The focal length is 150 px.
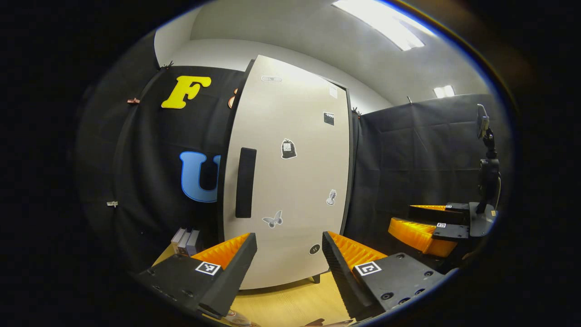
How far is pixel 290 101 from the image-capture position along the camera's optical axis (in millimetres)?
396

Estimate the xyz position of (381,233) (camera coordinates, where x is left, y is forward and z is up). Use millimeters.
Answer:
(-828, 971, -690)

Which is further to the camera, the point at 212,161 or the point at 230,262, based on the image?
the point at 212,161

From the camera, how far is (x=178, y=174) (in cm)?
62.2

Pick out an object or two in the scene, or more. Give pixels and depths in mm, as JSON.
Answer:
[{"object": "vertical black handle", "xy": [245, 182], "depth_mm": 330}, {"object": "cabinet door", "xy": [290, 181], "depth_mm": 379}]

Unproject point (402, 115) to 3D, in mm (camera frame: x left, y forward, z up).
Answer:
(-1121, 1031, 556)

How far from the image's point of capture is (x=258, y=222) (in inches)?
13.14

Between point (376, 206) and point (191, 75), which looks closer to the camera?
point (191, 75)

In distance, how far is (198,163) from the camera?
67.2 cm

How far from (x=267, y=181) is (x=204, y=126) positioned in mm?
627

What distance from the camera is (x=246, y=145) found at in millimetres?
343

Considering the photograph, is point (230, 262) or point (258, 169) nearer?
point (230, 262)

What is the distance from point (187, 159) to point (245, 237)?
73.7 cm

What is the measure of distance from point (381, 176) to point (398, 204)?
344 mm

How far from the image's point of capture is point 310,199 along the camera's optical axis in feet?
1.303

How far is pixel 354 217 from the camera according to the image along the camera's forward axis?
1199 mm

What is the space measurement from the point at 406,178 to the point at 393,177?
124mm

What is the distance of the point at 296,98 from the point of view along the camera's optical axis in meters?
0.404
